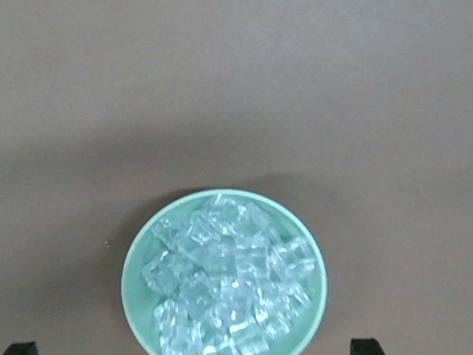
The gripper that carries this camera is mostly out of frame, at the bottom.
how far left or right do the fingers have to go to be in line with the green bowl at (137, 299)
0.048 m left.
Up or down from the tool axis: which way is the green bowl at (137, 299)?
Down.
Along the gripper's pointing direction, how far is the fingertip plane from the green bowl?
About 0.177 m.
